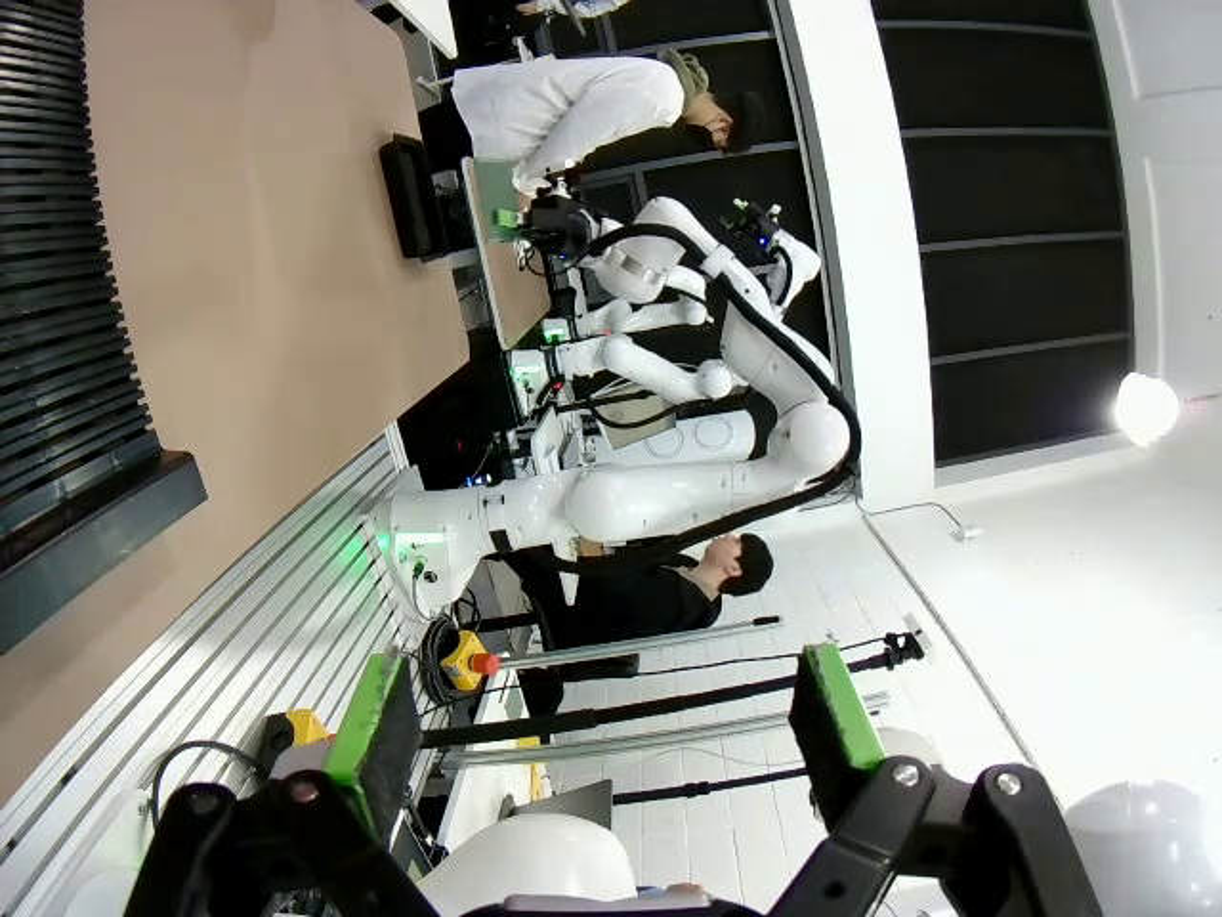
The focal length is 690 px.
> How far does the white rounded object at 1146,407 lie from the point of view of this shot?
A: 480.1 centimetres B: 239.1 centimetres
B
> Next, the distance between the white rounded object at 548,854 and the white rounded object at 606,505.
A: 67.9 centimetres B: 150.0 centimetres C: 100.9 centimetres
A
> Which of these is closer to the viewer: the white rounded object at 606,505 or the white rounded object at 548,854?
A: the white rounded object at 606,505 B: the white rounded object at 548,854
B
